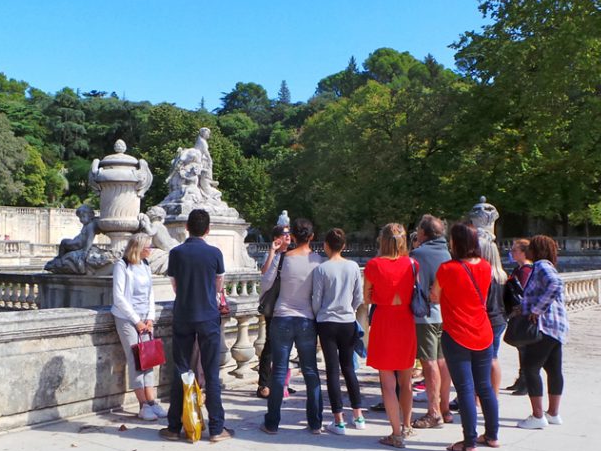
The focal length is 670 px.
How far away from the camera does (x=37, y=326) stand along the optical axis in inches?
210

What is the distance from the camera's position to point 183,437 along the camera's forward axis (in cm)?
518

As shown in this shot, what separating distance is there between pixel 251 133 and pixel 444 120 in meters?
41.9

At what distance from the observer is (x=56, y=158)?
66.3 metres

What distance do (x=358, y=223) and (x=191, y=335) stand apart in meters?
33.4

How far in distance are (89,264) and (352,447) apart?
7.92 m

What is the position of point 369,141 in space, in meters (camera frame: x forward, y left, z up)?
(36.98, -3.77, 4.61)

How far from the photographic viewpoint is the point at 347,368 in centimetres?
561

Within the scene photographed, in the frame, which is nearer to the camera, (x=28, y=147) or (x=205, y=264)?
(x=205, y=264)

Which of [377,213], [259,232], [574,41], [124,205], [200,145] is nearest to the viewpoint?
[124,205]

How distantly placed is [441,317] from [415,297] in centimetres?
61

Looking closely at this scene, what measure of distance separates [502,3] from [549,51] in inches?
181

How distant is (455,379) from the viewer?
5121 millimetres

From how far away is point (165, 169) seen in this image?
48.9 meters

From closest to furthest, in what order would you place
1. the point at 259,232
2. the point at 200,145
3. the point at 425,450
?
1. the point at 425,450
2. the point at 200,145
3. the point at 259,232

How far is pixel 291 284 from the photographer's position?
17.7 ft

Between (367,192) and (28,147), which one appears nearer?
(367,192)

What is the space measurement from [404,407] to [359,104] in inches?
1555

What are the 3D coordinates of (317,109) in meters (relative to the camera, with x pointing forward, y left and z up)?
(72.27, -1.82, 12.49)

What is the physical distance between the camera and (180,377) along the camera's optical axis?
5.17 meters

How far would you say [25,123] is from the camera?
6428 cm

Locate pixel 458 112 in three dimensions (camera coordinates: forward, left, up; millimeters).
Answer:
(33544, -7798, 5591)

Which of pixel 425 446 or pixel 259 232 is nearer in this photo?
pixel 425 446
